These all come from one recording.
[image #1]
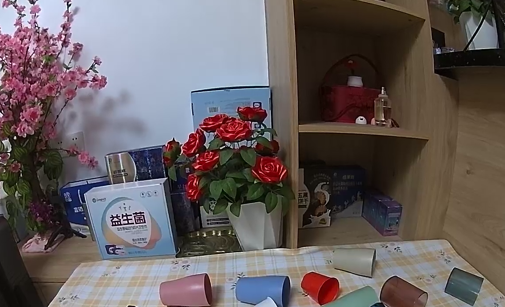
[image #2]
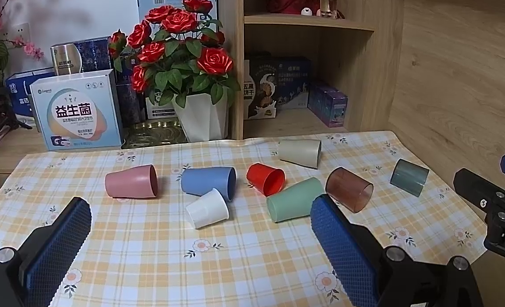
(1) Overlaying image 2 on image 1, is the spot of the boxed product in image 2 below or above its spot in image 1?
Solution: Above.
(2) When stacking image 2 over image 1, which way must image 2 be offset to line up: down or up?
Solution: Down.
